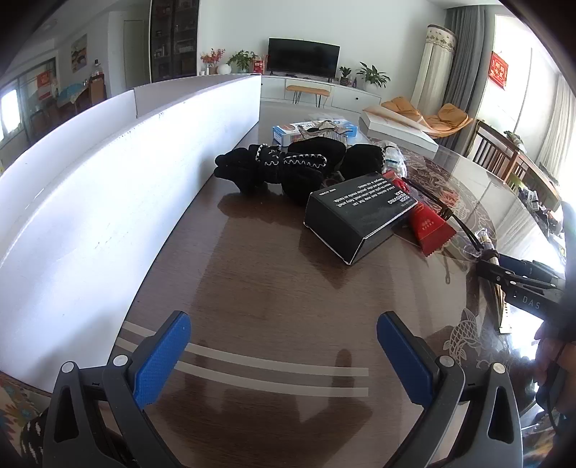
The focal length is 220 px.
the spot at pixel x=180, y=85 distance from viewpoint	12.4 in.
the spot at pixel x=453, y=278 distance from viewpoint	6.9 in.
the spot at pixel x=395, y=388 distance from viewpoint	4.3 in.
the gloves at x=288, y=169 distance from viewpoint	7.8 in.
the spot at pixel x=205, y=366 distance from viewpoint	4.5 in.
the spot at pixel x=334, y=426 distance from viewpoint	3.8 in.
